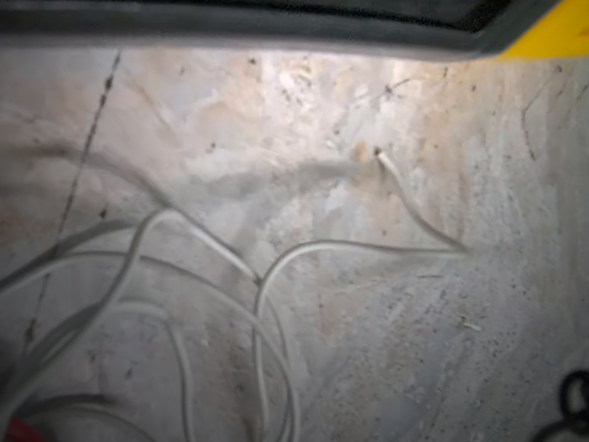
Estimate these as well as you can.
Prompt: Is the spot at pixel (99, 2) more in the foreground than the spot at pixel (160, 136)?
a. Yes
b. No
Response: a

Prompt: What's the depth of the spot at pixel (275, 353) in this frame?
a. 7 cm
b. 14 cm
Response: b

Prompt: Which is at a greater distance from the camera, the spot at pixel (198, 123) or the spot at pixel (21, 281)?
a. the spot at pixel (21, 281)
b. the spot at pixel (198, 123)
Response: b

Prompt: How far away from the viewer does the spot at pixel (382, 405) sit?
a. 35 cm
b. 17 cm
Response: b

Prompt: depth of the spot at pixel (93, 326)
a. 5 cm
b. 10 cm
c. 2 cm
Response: b

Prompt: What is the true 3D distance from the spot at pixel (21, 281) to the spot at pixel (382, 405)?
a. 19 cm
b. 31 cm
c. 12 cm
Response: c

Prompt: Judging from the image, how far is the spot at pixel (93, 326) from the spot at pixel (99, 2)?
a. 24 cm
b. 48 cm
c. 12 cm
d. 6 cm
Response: d

